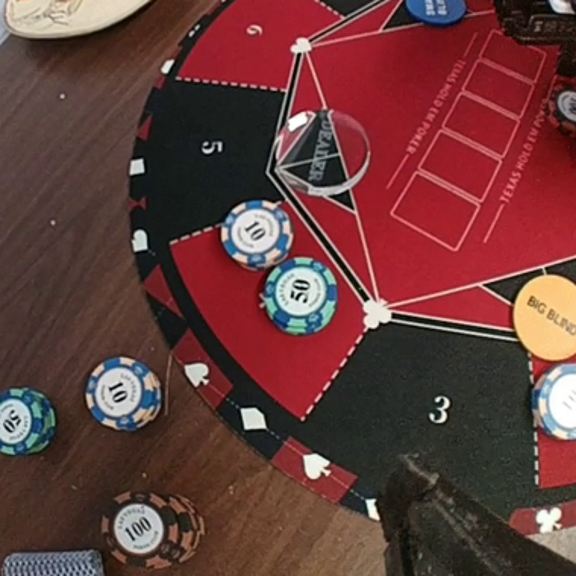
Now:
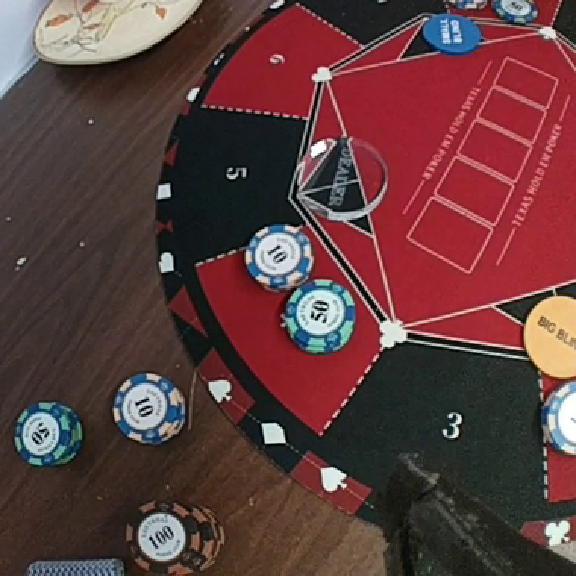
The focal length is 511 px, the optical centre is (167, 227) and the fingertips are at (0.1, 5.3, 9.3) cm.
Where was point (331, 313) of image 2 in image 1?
[312, 292]
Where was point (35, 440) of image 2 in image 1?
[7, 428]
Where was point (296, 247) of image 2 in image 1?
[274, 224]
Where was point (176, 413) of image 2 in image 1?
[151, 398]
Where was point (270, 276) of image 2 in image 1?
[248, 254]
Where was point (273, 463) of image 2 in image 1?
[253, 449]
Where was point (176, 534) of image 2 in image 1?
[153, 525]
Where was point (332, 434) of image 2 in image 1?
[315, 419]
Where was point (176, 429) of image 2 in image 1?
[152, 415]
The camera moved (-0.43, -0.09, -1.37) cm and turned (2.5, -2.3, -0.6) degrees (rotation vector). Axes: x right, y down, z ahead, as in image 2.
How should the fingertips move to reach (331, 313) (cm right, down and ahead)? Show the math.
Same point in image 1: (312, 292)
Lens distortion: small
Corrected for the turn = (312, 292) rotated by (-2.5, 2.3, 0.6) degrees = (335, 317)
Disparity in x = 335 - 331 = 4 px, too small to triangulate
Depth ≈ 27.6 cm
Right of the camera ≈ 9.3 cm
Down from the camera ≈ 4.8 cm
From the fingertips = (right, down, depth) - fingertips = (9.3, 4.8, 27.6) - (0.1, 5.3, 9.3) = (9.2, -0.5, 18.3) cm
Between the fingers? no
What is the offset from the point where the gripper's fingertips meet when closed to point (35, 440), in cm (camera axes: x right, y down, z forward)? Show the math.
Same point in image 1: (7, 428)
Lens distortion: too large to triangulate
Depth ≈ 29.1 cm
Right of the camera ≈ -8.2 cm
Down from the camera ≈ 13.2 cm
From the fingertips = (right, down, depth) - fingertips = (-8.2, 13.2, 29.1) - (0.1, 5.3, 9.3) = (-8.3, 7.9, 19.8) cm
Between the fingers? no
